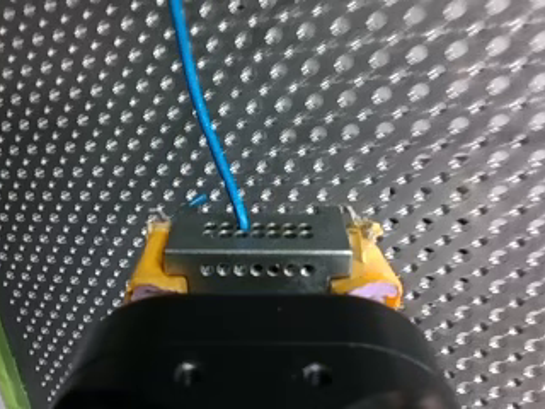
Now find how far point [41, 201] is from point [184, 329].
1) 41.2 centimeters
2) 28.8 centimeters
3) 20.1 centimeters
1) 41.2 centimeters
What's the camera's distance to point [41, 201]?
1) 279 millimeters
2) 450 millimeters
2) 450 millimeters
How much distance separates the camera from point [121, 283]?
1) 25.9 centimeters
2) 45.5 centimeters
2) 45.5 centimeters
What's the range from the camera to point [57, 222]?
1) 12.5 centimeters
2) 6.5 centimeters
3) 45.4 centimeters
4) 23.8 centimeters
3) 45.4 centimeters
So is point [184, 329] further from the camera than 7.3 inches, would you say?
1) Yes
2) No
2) No
